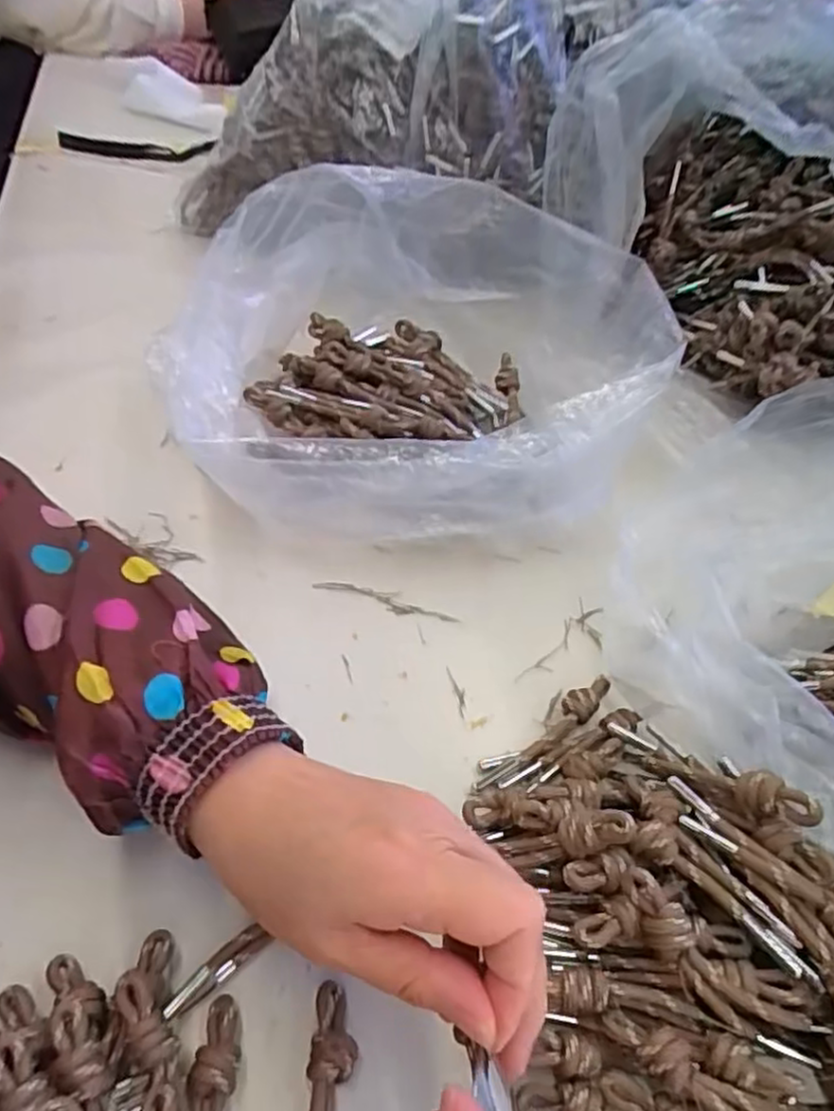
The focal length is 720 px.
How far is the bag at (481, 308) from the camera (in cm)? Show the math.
Edges: (156, 345), (684, 345)
Actual size ~ 31.6 cm
Apparent size = 684 - 156 = 528 px
Depth = focal length * actual size / apparent size = 720 * 31.6 / 528 = 43.1 cm
